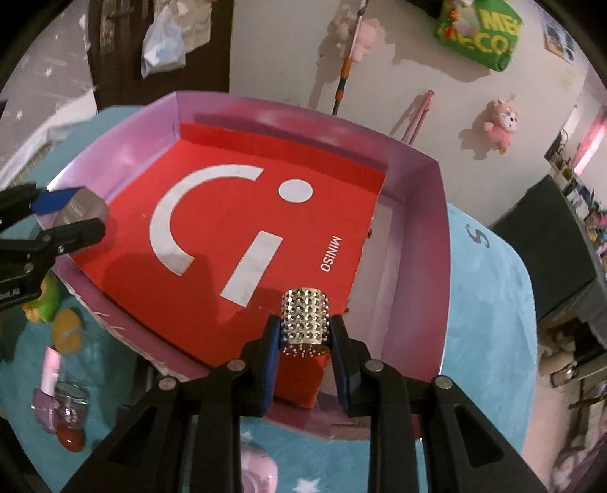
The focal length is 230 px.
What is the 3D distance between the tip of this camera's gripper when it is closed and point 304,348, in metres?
0.020

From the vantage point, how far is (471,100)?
64.1 cm

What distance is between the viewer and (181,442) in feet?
0.153

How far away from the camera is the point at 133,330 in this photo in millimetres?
115

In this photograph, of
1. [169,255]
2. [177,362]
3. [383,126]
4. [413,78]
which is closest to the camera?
[177,362]

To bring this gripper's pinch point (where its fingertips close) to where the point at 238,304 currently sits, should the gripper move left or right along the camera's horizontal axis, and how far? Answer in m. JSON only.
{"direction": "left", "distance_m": 0.046}

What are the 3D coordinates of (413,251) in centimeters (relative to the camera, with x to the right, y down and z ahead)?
(8.7, -0.9, 17.1)

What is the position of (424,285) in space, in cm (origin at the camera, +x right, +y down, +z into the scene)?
(7.5, 1.4, 13.1)

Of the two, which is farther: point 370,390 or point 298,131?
point 298,131

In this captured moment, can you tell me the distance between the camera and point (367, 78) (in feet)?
2.609

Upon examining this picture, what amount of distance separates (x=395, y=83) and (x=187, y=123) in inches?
39.80

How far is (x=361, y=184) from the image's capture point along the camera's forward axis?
0.721ft

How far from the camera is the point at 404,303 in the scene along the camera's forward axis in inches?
5.94

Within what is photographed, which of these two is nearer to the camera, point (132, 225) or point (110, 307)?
point (110, 307)

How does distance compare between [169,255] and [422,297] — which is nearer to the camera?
[422,297]

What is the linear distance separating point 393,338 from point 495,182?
51.81 inches

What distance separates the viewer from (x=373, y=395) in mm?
65

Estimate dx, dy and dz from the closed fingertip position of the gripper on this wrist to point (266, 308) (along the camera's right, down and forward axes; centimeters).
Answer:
(-2.6, -0.6, 2.6)

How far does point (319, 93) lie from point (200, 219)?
3.719ft

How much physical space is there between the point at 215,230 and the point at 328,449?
18.6 centimetres

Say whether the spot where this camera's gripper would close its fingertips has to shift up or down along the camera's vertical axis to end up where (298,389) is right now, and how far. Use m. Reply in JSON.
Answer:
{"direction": "down", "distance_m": 0.041}

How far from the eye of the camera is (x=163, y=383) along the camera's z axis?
2.37 inches

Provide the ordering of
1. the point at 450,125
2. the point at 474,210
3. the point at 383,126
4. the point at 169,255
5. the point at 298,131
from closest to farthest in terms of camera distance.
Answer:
1. the point at 169,255
2. the point at 298,131
3. the point at 450,125
4. the point at 383,126
5. the point at 474,210

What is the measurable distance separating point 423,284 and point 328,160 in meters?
0.150

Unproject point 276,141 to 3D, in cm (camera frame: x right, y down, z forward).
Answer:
(-2.8, -12.5, 21.5)

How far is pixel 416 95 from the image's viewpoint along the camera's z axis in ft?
2.501

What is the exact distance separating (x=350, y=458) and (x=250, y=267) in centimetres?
15.5
